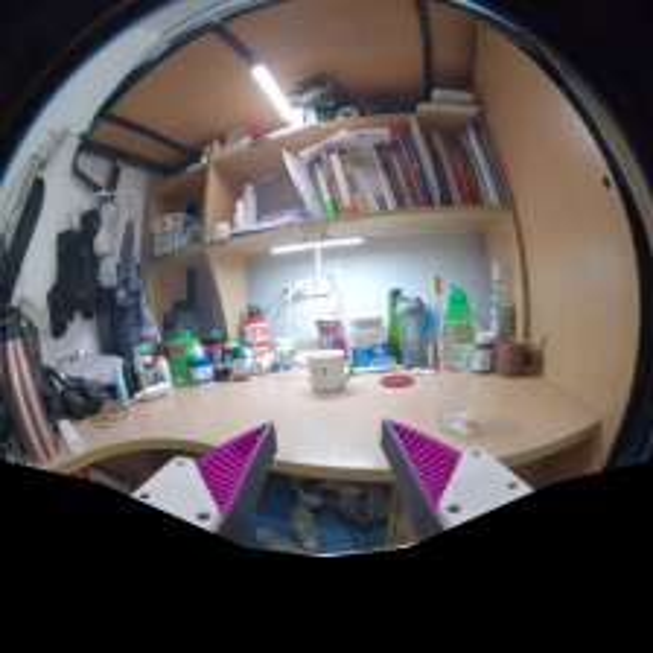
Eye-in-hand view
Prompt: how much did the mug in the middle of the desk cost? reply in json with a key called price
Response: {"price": "can't tell from the photo"}

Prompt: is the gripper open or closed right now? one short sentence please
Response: the gripper is open, with a wide gap between its two jaws.

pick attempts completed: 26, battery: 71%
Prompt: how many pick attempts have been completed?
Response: 26 attempts

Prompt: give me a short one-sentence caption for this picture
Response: a gripper reaches toward a cluttered desk under a shelf full of books.

Prompt: I'm trying to tell which is farther from the camera, the wooden desk located at column 292, row 427 or point column 246, row 225.
Response: point column 246, row 225

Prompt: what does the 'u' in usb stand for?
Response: universal

Prompt: Compute the norm of the vector from point column 505, row 348 to the wooden desk located at column 292, row 427. In centimetres, please.
Response: about 54.4 centimetres

